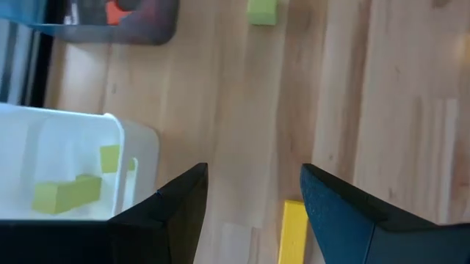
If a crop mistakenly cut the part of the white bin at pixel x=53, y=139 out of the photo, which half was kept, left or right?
right
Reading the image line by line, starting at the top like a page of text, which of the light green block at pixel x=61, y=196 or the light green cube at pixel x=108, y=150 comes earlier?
the light green cube
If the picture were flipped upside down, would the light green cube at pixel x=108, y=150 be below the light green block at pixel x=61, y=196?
yes
